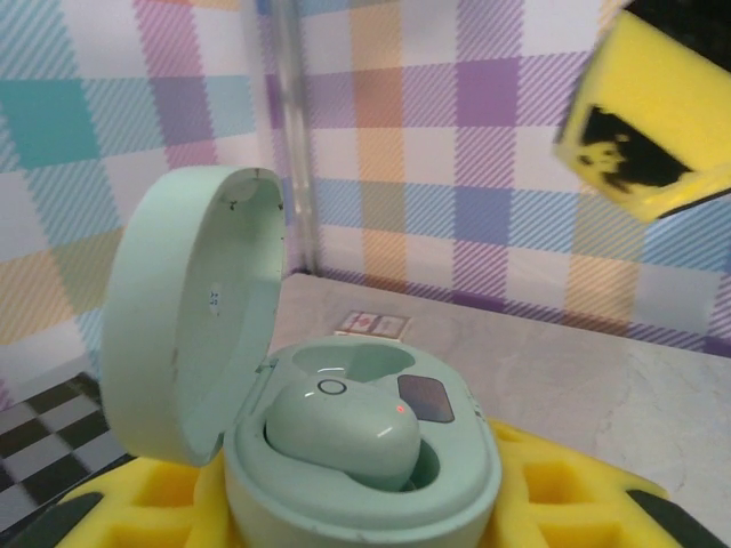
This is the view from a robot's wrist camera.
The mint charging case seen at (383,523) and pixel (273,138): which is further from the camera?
pixel (273,138)
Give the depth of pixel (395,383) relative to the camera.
approx. 8.0 cm
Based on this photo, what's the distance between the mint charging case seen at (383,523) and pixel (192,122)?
approx. 68.8 cm
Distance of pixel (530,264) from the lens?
approx. 67.8 cm
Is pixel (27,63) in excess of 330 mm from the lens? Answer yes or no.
yes
